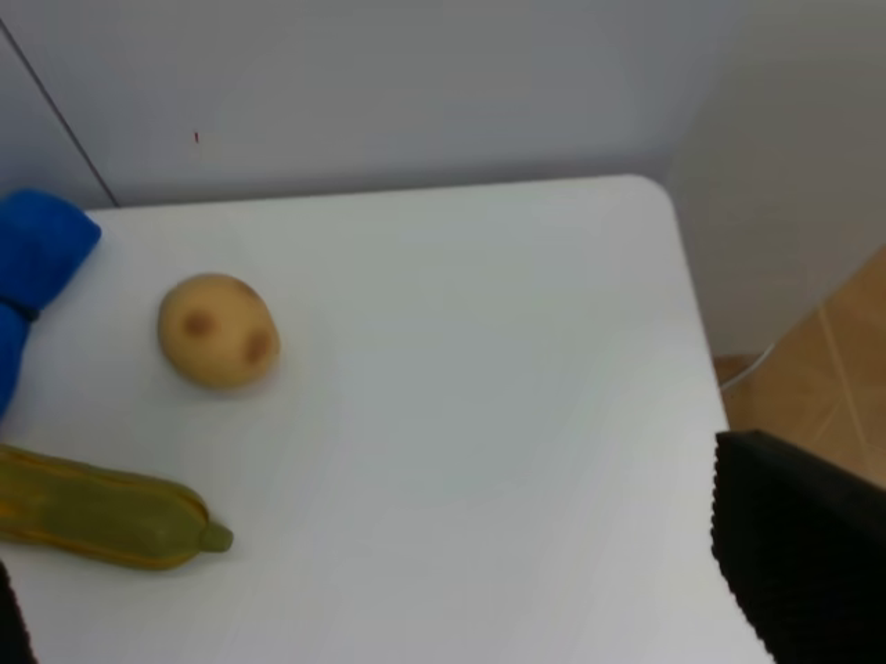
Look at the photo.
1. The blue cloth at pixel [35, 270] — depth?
around 54.5 cm
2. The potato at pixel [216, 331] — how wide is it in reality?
around 7.1 cm
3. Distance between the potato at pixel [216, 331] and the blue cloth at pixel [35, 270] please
around 13.0 cm
